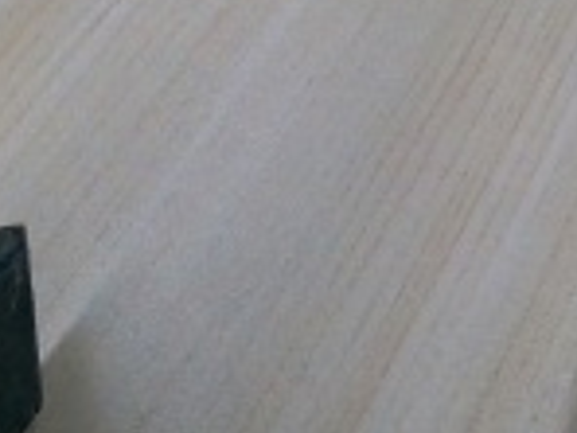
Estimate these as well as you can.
the point at <372, 13> depth estimate (meters) ... 0.133
the point at <79, 154> depth estimate (meters) ... 0.121
the point at <142, 368> depth estimate (meters) ... 0.107
the point at <360, 263> depth estimate (meters) ... 0.113
the point at <528, 193> depth estimate (meters) ... 0.118
